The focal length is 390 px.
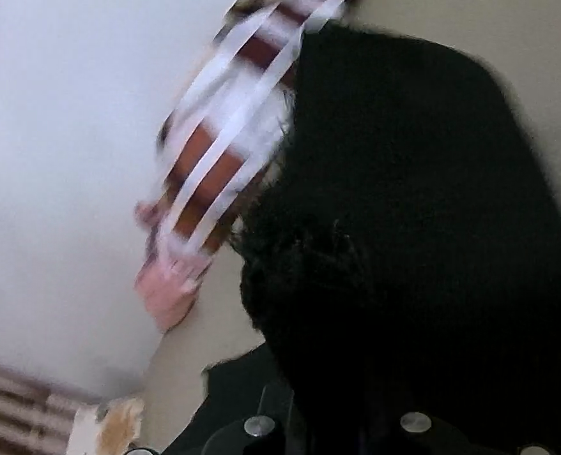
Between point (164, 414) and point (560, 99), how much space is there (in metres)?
0.796

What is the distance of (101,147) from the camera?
71.4 centimetres

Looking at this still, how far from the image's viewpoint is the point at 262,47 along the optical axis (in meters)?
0.485

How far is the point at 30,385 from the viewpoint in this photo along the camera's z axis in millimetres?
1165

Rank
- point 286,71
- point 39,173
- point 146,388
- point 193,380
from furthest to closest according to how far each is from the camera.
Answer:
point 146,388, point 39,173, point 193,380, point 286,71

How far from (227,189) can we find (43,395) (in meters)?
1.207

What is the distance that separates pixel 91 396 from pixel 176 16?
1.316 metres

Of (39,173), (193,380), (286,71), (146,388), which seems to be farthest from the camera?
(146,388)

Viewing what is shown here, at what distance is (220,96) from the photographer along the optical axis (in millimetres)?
540

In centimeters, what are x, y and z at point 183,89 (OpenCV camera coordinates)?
(-17.0, -23.4, 63.1)

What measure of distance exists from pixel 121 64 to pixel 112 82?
0.040 meters

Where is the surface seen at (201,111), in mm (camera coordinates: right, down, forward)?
(-120, -171, 564)

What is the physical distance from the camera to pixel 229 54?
0.516 m

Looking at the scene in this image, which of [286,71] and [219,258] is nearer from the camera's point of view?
[286,71]

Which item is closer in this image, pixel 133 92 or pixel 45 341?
pixel 133 92

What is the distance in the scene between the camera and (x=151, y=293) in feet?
2.383

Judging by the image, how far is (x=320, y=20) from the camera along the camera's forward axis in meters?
0.461

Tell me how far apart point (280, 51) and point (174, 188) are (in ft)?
0.852

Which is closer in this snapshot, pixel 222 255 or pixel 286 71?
pixel 286 71

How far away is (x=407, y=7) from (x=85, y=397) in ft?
5.035

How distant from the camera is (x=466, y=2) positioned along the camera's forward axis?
0.260 meters

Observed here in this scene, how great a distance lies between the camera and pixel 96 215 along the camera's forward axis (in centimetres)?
80.6

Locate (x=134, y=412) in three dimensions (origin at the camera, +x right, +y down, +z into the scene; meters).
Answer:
(-0.415, 0.495, 0.945)
